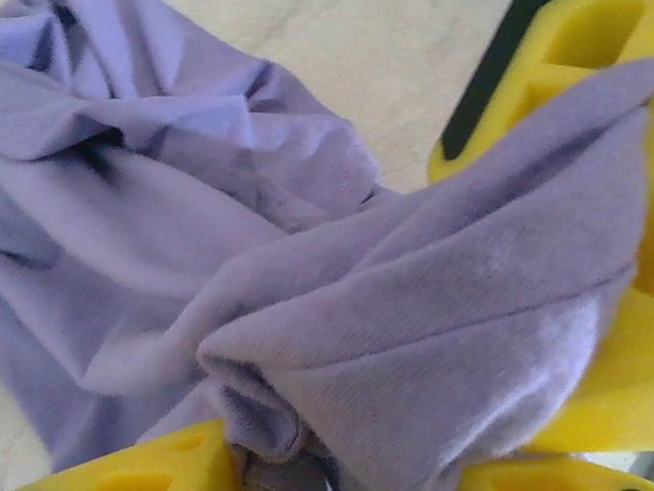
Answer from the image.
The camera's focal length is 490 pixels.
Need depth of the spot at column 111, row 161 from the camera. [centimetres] 22.7cm
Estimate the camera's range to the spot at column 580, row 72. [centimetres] 6.5cm
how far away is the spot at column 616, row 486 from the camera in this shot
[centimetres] 6.4cm
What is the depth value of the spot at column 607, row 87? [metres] 0.057m
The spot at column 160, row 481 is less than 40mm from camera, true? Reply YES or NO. NO
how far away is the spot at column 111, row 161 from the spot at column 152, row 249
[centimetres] 5.2cm
